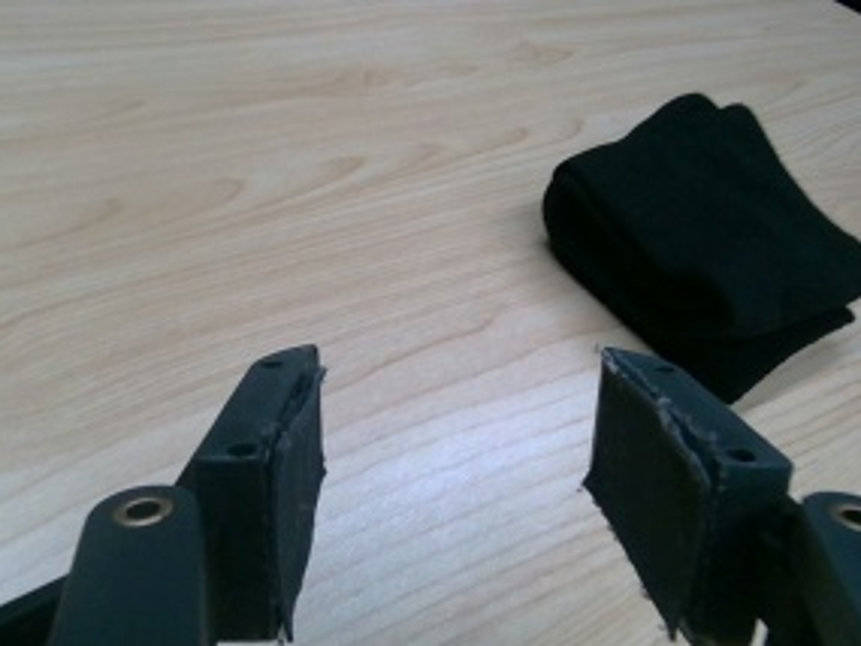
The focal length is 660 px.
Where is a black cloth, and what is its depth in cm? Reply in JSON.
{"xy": [696, 239], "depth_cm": 20.0}
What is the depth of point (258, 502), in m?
0.073
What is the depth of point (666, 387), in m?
0.088
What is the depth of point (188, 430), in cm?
16.8
